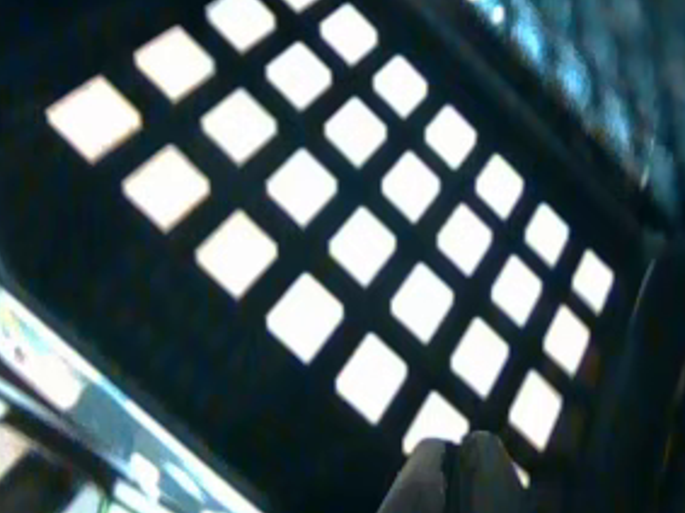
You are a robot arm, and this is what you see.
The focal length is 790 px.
range to the spot at pixel (463, 497) - 78 mm
farther from lens, the spot at pixel (54, 473) or the spot at pixel (422, 504) - the spot at pixel (54, 473)
depth at the spot at pixel (47, 499) - 281 mm
the spot at pixel (59, 439) depth (from camera) - 295 mm
